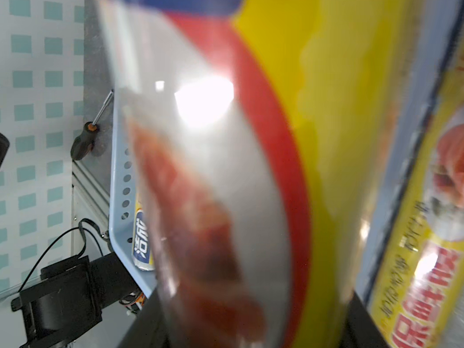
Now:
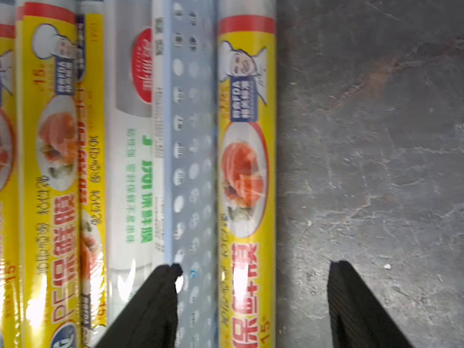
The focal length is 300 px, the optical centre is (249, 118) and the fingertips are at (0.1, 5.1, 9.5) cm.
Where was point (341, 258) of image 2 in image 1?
out of view
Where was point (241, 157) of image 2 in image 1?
out of view
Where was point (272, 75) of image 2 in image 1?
out of view
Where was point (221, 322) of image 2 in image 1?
[379, 310]
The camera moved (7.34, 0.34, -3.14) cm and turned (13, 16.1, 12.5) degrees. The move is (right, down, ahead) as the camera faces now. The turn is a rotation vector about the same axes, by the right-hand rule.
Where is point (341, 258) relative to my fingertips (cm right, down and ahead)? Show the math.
Same point in image 1: out of view, so can't triangulate
Depth by eye ~ 20.3 cm
Right of the camera ~ 6.2 cm
Down from the camera ~ 8.8 cm
Offset = (right, down, depth) - fingertips = (6.2, 8.8, 20.3) - (0.1, 5.1, 9.5) = (6.1, 3.7, 10.8) cm
Is that point where the fingertips would close? no
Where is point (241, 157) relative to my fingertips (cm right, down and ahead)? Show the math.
Same point in image 1: out of view, so can't triangulate
Depth by eye ~ 19.1 cm
Right of the camera ~ -0.5 cm
Down from the camera ~ 2.3 cm
Offset = (right, down, depth) - fingertips = (-0.5, 2.3, 19.1) - (0.1, 5.1, 9.5) = (-0.6, -2.8, 9.6) cm
Is that point where the fingertips would close? no
